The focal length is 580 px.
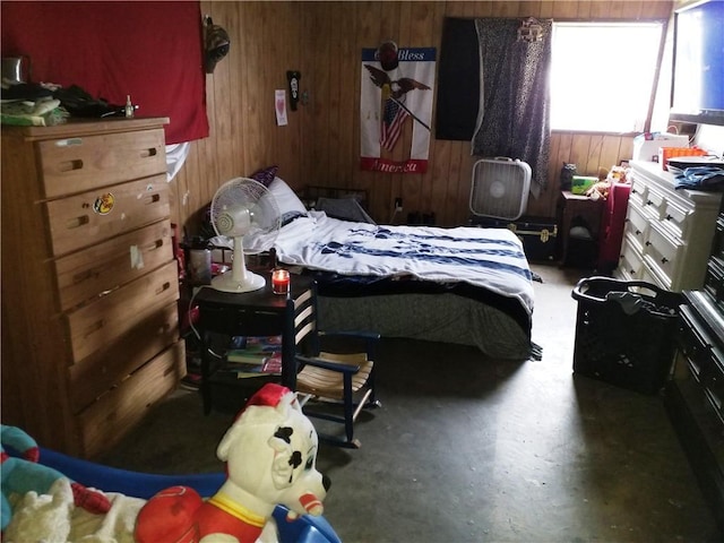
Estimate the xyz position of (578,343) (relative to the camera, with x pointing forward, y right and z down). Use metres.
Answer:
(2.95, 1.09, 0.36)

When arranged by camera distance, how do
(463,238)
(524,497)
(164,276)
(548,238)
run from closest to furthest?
1. (524,497)
2. (164,276)
3. (463,238)
4. (548,238)

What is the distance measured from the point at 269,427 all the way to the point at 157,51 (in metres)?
2.48

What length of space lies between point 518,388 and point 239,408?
135 cm

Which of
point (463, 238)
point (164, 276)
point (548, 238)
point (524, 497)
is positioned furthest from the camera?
point (548, 238)

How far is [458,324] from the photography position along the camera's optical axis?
324 cm

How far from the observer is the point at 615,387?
9.45 feet

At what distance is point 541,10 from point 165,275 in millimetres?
3919

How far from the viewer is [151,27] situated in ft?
9.62

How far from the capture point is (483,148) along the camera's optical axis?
515 centimetres

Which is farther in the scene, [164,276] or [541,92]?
[541,92]

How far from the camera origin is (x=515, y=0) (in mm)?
4840

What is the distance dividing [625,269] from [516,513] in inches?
107

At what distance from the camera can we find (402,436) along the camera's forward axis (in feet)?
8.06

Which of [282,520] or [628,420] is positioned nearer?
[282,520]

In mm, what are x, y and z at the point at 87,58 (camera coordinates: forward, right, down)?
(2506, -1177, -915)

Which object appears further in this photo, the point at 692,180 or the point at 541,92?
the point at 541,92

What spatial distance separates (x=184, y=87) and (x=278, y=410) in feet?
8.48

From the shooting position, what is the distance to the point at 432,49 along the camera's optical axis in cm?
505

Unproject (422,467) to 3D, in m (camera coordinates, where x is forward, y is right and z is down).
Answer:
(2.25, 0.23, 0.76)

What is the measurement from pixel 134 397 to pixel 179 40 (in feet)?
6.34

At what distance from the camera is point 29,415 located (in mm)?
2064

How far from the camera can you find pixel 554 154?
511 centimetres
